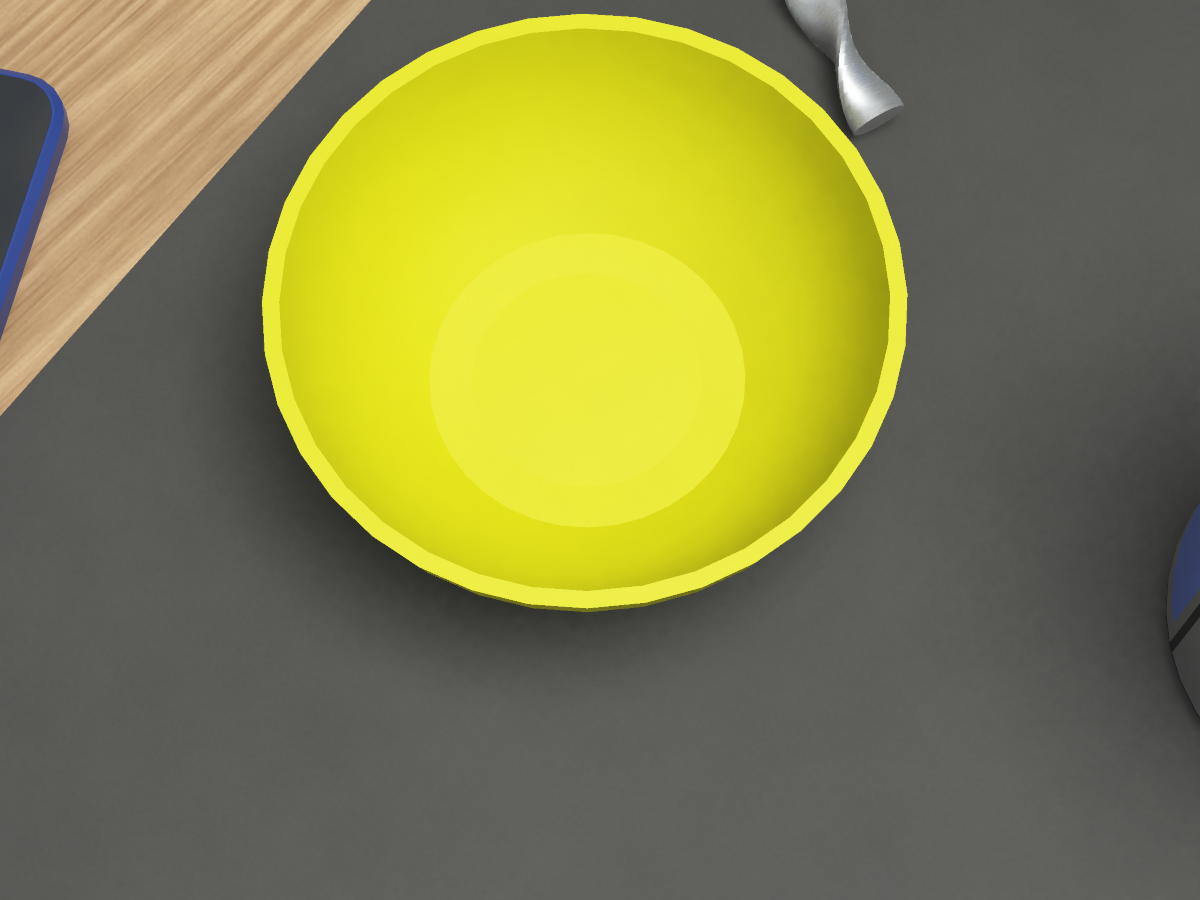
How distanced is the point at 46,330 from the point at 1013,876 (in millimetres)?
209

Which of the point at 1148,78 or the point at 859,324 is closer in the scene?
the point at 859,324

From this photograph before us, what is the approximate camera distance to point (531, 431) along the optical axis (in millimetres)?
468

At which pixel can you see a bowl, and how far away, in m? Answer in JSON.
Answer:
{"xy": [584, 311], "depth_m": 0.476}

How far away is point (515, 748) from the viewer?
0.45 m

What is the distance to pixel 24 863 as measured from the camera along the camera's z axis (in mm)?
445

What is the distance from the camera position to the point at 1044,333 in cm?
47.8

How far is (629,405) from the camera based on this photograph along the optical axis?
0.47 metres

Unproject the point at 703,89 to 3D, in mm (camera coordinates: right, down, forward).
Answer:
(19, -67, 461)

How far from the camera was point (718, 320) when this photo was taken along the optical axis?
47.5cm

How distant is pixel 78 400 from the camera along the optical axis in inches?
18.71

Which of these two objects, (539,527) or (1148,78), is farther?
(1148,78)

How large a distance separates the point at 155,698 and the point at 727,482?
0.11 metres

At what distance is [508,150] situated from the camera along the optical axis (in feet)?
1.55

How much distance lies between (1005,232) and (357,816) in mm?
168

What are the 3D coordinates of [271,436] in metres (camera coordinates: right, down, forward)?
(-0.062, -0.003, 0.473)

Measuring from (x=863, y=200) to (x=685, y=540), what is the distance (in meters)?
0.07
